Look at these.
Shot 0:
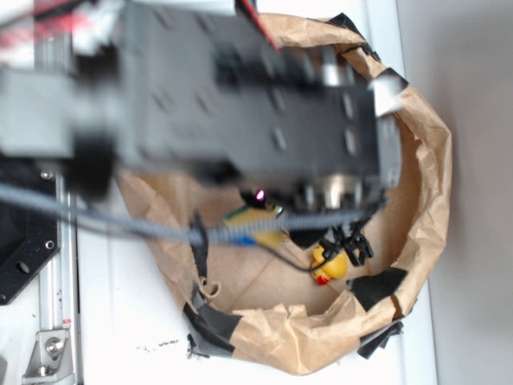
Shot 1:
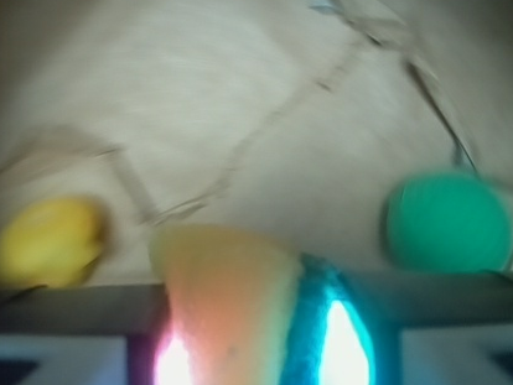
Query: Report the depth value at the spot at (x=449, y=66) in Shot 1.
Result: The depth is 0.159 m.
